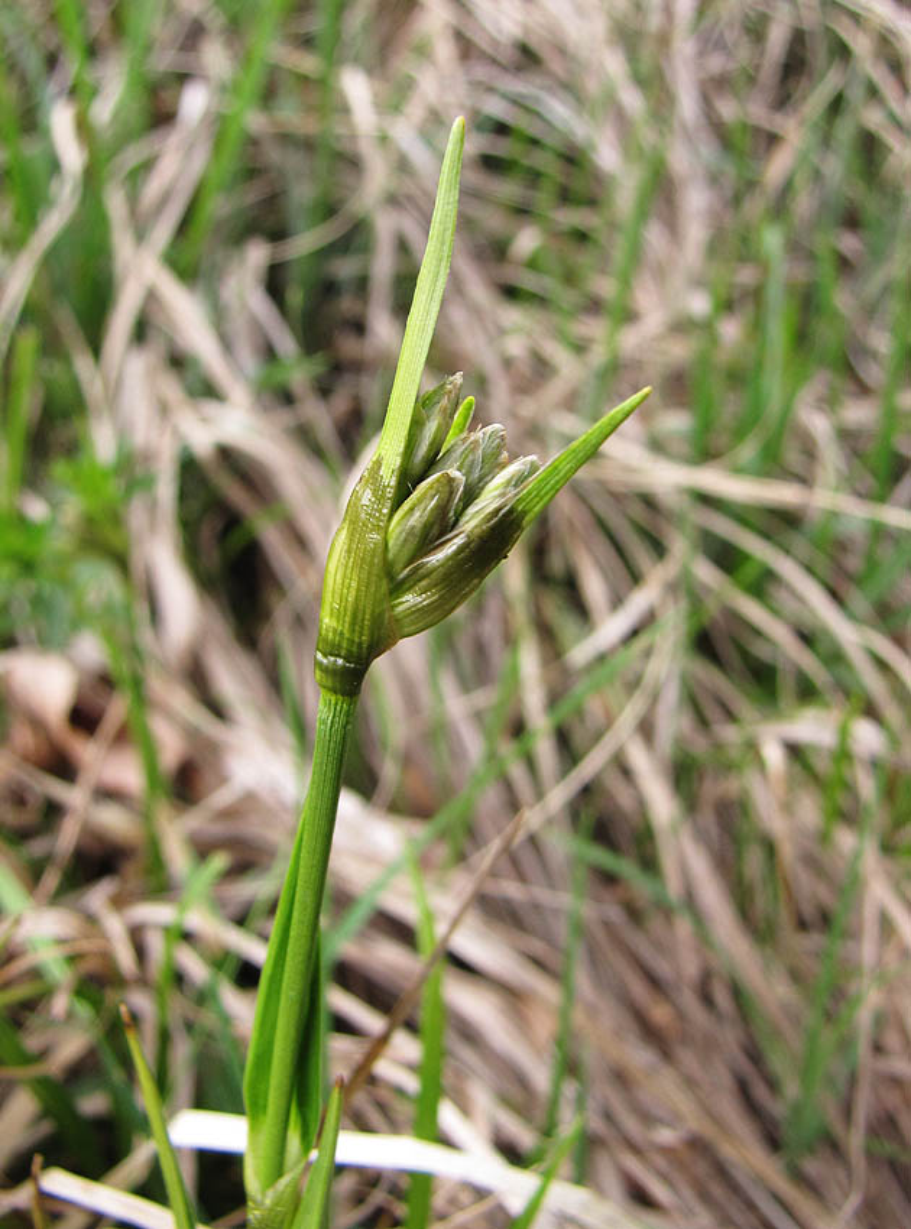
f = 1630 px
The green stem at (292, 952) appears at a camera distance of 0.112m.
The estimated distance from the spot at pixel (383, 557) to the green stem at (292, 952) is 0.029m.
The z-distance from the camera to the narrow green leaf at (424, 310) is 0.100m.
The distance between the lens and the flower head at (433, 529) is 0.104m.
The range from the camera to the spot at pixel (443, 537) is 0.105m.
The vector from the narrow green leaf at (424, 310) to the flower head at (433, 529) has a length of 0.014m.
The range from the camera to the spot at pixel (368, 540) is 0.104m.
